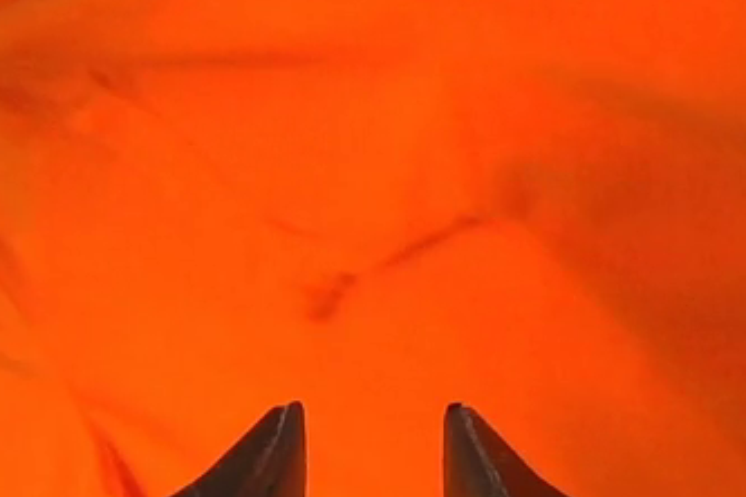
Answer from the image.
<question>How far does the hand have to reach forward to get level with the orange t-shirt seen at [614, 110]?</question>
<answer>~0.058m</answer>
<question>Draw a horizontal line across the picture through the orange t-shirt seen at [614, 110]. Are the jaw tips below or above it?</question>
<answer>below</answer>
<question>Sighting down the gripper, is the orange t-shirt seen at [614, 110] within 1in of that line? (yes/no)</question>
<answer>no</answer>
